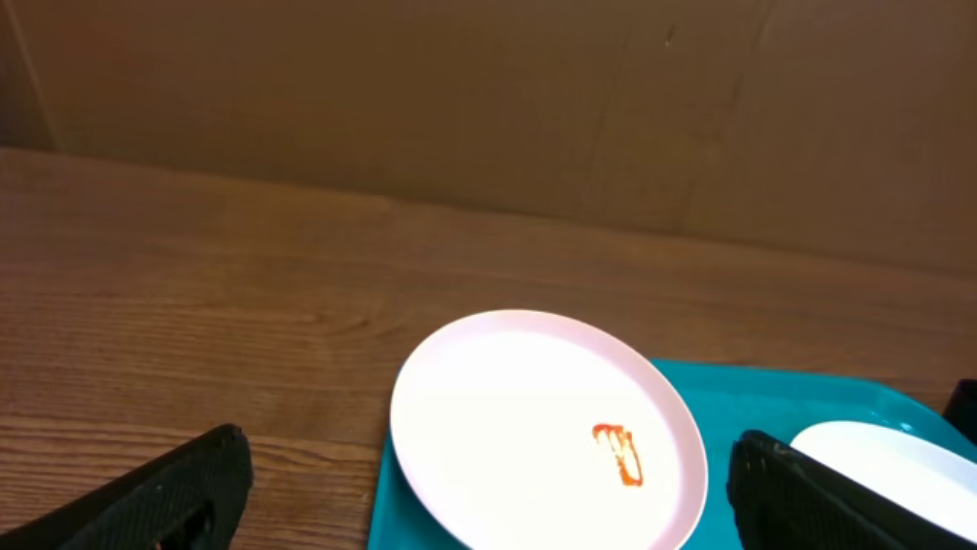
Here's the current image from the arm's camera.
Still short of the smeared white plate at [535, 420] after the jaws advance 10 cm straight ahead?
A: No
B: Yes
Answer: B
The smeared white plate at [535, 420], left of the hand or right of it?
A: left
B: right
Answer: B
